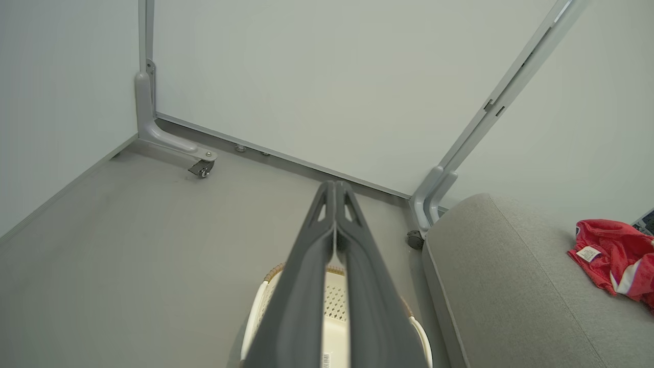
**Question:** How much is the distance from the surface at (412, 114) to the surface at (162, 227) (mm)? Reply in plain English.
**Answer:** About 748 mm.

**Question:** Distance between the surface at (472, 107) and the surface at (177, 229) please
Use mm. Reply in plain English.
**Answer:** Roughly 885 mm in a straight line.

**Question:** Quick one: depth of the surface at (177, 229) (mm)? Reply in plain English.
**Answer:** 593 mm.

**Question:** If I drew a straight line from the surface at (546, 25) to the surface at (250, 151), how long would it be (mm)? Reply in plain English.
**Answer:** Estimated: 961 mm.

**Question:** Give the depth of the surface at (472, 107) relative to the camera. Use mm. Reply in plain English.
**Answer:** About 751 mm from the camera.

